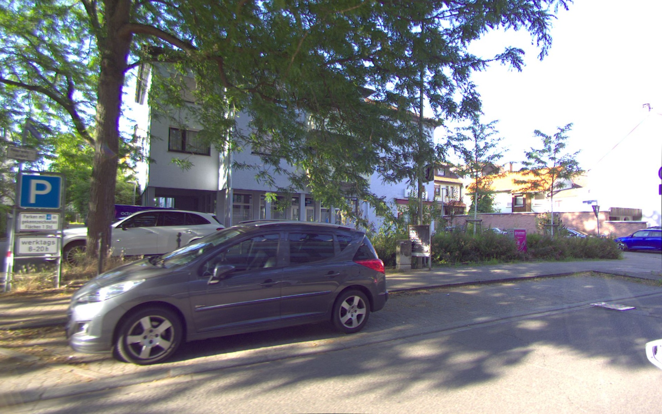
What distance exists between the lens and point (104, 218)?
8060mm

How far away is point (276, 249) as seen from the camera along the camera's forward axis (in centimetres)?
445

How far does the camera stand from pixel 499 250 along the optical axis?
487 inches

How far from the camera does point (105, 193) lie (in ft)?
26.4

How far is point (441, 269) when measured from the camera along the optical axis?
32.8 feet

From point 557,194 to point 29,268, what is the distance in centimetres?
3895

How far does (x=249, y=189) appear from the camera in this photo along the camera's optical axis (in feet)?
60.6

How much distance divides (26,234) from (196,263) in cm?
468

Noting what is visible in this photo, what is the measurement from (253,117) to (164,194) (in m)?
21.0

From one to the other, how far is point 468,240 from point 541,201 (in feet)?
98.0

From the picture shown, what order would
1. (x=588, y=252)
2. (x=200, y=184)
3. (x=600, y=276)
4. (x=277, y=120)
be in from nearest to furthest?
(x=277, y=120) < (x=600, y=276) < (x=588, y=252) < (x=200, y=184)

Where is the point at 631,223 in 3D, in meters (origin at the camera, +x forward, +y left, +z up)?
(24.32, -21.35, -0.97)

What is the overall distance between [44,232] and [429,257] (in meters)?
9.73

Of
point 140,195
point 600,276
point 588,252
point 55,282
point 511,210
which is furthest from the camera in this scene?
point 511,210

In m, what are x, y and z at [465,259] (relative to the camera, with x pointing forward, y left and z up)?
(11.61, -4.50, -1.64)

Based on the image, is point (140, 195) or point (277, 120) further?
point (140, 195)

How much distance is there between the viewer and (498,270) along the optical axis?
9.94m

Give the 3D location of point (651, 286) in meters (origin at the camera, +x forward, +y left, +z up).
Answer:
(8.77, -8.22, -1.90)

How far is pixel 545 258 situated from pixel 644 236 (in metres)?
14.3

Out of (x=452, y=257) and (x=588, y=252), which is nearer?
(x=452, y=257)

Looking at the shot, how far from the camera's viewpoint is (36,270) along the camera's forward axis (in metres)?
9.49

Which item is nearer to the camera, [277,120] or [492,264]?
[277,120]

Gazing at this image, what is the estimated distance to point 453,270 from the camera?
9846mm
